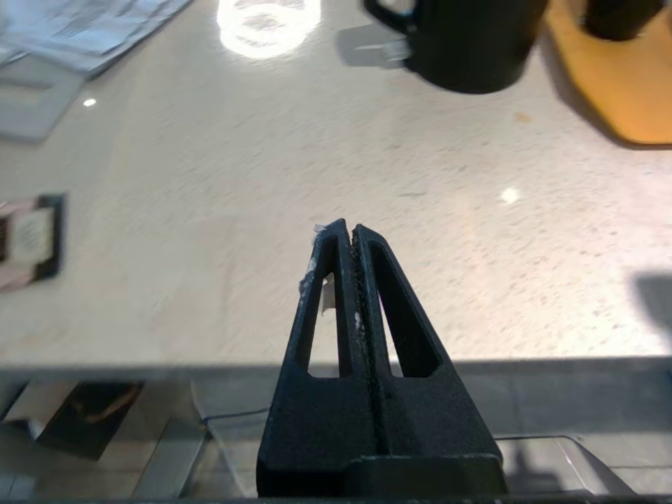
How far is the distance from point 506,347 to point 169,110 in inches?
15.25

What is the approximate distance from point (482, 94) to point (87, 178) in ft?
1.333

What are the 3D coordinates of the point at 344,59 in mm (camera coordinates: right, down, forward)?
(9, -217, 514)

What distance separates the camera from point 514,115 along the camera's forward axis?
0.474 metres

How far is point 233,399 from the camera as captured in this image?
1.138 meters

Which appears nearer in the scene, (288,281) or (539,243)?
(288,281)

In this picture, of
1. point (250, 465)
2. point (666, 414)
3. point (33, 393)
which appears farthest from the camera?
point (666, 414)

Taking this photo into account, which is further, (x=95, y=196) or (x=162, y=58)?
(x=162, y=58)

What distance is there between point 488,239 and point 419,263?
0.065 m

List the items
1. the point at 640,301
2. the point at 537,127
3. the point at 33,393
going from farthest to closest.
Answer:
the point at 33,393
the point at 537,127
the point at 640,301

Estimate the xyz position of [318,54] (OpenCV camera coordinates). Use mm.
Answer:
(-21, -225, 517)

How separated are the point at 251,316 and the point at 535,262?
235 millimetres

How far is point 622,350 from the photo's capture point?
1.124ft

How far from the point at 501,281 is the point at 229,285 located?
0.217 metres

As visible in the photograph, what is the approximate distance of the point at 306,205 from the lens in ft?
1.319

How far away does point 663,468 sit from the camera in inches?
43.57

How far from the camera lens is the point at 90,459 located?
1.058m

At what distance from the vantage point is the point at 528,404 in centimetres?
117.1

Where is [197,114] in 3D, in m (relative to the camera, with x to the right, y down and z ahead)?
(-0.143, -0.142, 0.459)

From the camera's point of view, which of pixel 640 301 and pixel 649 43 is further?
pixel 649 43

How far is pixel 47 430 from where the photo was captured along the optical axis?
85.7 centimetres

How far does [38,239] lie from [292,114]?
0.862 ft

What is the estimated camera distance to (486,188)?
0.420 m
